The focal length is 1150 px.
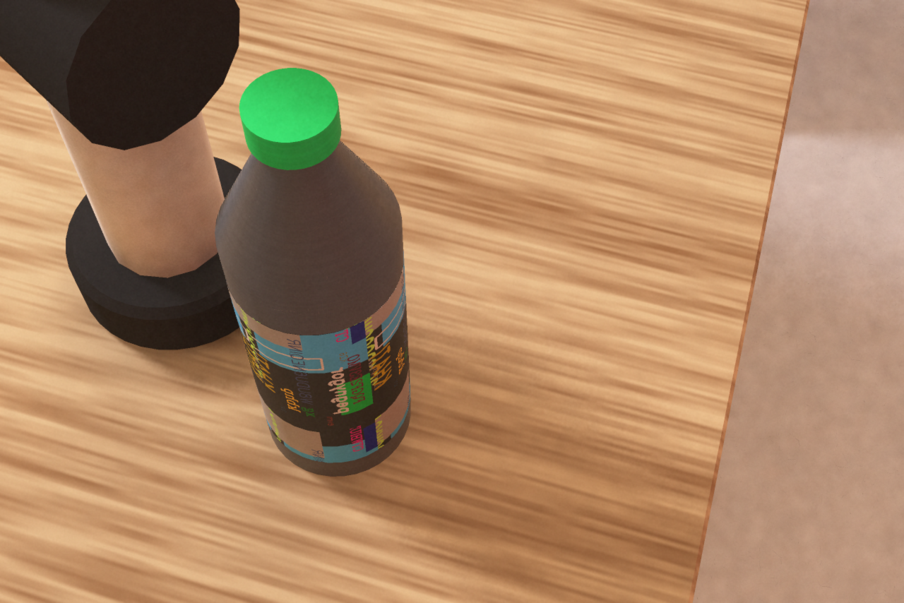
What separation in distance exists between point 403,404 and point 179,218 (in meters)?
0.12

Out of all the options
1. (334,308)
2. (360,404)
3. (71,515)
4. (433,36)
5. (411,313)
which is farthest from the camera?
(433,36)

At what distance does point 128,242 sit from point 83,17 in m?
0.14

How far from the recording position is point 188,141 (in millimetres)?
464

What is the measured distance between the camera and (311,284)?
0.38m

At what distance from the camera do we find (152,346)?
0.53 meters

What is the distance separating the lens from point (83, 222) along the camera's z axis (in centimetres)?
53.5

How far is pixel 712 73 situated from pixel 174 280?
12.46 inches

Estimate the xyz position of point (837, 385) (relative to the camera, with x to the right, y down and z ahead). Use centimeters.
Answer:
(47.9, 10.4, 143.1)

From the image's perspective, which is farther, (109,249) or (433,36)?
(433,36)

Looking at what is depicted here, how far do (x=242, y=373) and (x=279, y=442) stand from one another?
4.7cm

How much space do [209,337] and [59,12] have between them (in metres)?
0.20

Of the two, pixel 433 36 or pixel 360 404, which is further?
pixel 433 36

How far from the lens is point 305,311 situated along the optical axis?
389mm

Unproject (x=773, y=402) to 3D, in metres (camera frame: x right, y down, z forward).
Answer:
(0.397, 0.124, 1.418)

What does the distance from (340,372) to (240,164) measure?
0.685 feet

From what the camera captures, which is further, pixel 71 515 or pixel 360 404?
pixel 71 515

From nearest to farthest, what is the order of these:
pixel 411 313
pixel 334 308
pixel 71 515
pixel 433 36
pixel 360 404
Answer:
pixel 334 308
pixel 360 404
pixel 71 515
pixel 411 313
pixel 433 36

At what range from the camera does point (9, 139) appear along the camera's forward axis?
606 mm

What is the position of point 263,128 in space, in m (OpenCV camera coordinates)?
(-0.056, -0.052, 0.344)

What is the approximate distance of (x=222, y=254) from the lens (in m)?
0.39

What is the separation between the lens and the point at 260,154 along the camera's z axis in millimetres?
350

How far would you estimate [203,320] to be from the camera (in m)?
0.52
